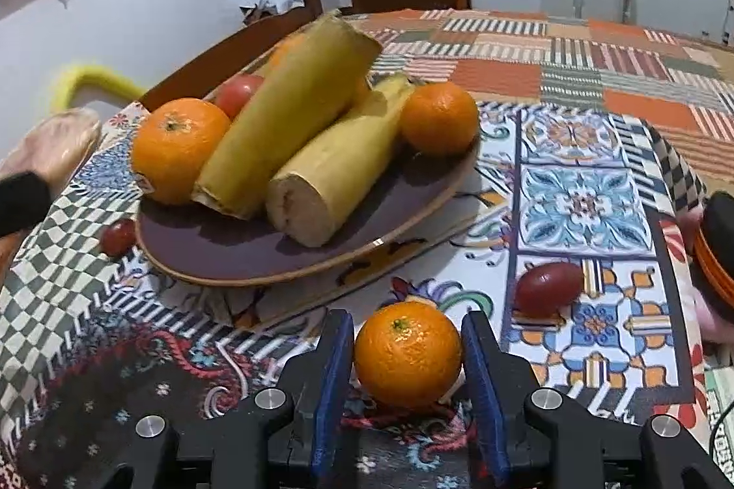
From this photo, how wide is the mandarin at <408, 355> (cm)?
About 3.2 cm, judging by the image.

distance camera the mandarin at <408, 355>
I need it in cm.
Roughly 10.7 cm from the viewpoint.

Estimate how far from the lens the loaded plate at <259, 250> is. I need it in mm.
Maybe 173 mm.

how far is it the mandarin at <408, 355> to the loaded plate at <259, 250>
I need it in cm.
I get 9.6 cm.

